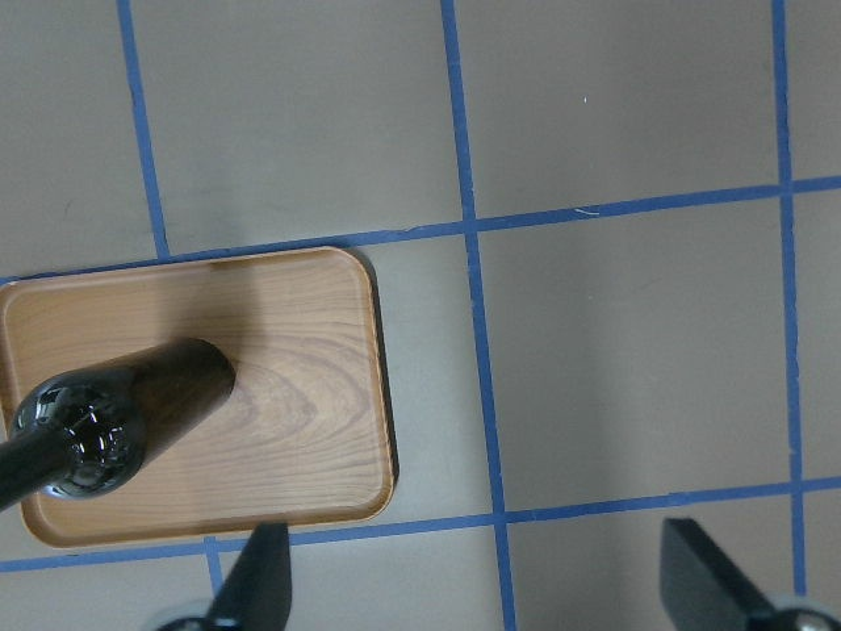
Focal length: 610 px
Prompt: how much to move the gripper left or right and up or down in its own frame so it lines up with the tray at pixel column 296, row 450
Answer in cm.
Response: 11.9 cm left / 8.8 cm down

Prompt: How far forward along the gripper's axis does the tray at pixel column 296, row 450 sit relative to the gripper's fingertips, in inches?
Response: ~12.9 in

